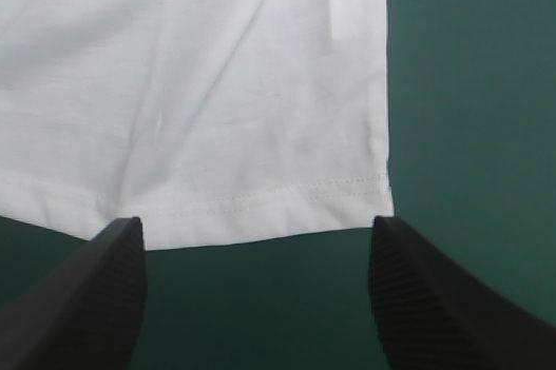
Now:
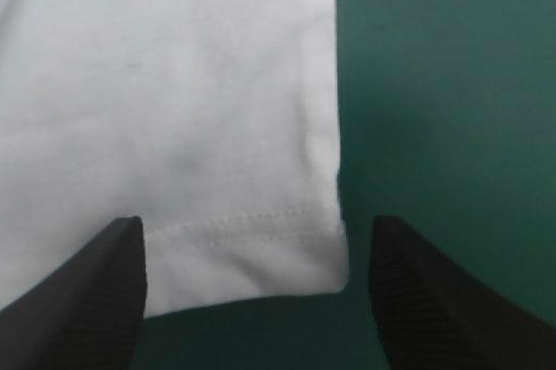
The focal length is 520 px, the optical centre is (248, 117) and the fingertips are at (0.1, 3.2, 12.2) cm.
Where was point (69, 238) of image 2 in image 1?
[234, 189]
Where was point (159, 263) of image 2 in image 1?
[283, 206]
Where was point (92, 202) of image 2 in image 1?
[248, 168]
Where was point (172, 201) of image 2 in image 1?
[294, 170]
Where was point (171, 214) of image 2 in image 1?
[292, 178]
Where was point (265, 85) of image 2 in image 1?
[347, 110]
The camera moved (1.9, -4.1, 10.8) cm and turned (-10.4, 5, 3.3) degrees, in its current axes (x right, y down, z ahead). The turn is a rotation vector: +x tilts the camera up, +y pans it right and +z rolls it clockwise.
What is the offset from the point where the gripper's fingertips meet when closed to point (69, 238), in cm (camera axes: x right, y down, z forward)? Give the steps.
Same point in image 1: (234, 189)
Lens distortion: small
Without the rotation = (234, 189) rotated by (10.4, -5, -3.3) degrees = (190, 96)
Shift in y = 96 - 238 = -142 px
Pixels from centre = 96 - 117 = -21 px
Depth = (focal length × move down - pixels from centre × move ahead) / shift = (520 × (-4.1) - (-21) × 10.8) / (-142) = (-2132 - (-226.8)) / (-142) = -1905.2 / (-142) = 13.4 cm
Right of the camera = (x - centre x) × depth / focal length = (69 - 248) × 13.4 / 520 = -4.6 cm
Down from the camera = (y - centre y) × depth / focal length = (238 - 117) × 13.4 / 520 = 3.1 cm
From the fingertips = (right, down, depth) - fingertips = (-4.6, 3.1, 13.4) - (0.1, 3.2, 12.2) = (-4.7, -0.1, 1.2) cm
Between the fingers? maybe
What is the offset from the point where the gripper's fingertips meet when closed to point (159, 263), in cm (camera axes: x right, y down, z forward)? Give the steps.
Same point in image 1: (283, 206)
Lens distortion: small
Without the rotation = (283, 206) rotated by (10.4, -5, -3.3) degrees = (240, 110)
Shift in y = 110 - 263 = -153 px
Pixels from centre = 110 - 117 = -7 px
Depth = (focal length × move down - pixels from centre × move ahead) / shift = (520 × (-4.1) - (-7) × 10.8) / (-153) = (-2132 - (-75.6)) / (-153) = -2056.4 / (-153) = 13.4 cm
Right of the camera = (x - centre x) × depth / focal length = (159 - 248) × 13.4 / 520 = -2.3 cm
Down from the camera = (y - centre y) × depth / focal length = (263 - 117) × 13.4 / 520 = 3.8 cm
From the fingertips = (right, down, depth) - fingertips = (-2.3, 3.8, 13.4) - (0.1, 3.2, 12.2) = (-2.4, 0.6, 1.2) cm
Between the fingers? maybe
